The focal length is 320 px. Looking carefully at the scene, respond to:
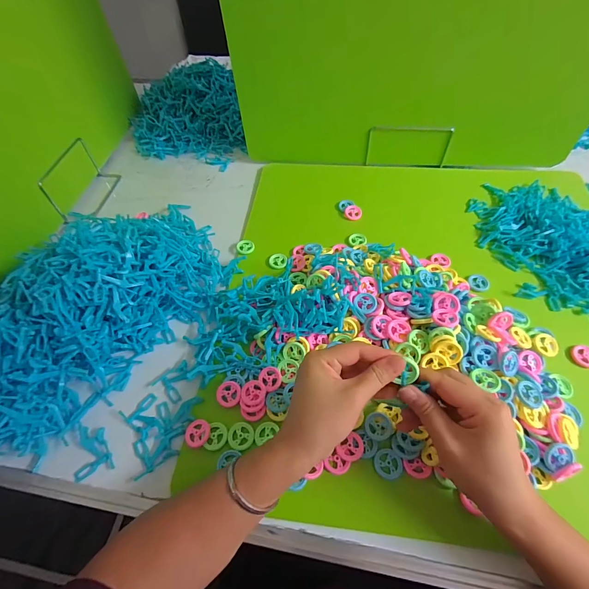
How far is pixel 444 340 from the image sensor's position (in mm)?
374

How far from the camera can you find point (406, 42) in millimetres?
647

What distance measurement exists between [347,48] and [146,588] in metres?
0.885

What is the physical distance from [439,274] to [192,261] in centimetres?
36.0

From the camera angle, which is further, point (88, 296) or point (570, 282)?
point (570, 282)

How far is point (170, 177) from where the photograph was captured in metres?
0.654

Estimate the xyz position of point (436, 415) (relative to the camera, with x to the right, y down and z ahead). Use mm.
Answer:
(124, 105, 283)

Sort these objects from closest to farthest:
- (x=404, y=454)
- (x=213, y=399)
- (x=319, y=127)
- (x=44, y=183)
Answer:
(x=404, y=454) < (x=213, y=399) < (x=44, y=183) < (x=319, y=127)

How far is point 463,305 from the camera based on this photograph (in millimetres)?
425

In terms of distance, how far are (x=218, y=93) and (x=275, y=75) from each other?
12.7 centimetres

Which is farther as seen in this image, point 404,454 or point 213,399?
point 213,399

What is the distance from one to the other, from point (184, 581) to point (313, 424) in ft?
0.540

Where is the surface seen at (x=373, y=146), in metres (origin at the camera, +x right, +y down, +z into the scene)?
(0.146, -0.273, 0.600)

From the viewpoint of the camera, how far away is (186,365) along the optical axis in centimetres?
42.6

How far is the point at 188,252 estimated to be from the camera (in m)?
0.491

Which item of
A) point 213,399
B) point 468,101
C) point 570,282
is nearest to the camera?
point 213,399

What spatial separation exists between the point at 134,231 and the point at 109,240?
1.49 inches

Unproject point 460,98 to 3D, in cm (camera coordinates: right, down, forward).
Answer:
(33.3, -39.4, 65.2)

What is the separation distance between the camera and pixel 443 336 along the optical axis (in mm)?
375

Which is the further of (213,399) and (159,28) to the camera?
(159,28)

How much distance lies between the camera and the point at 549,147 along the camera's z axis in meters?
0.587

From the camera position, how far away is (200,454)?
14.12 inches

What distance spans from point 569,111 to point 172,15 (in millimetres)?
1302
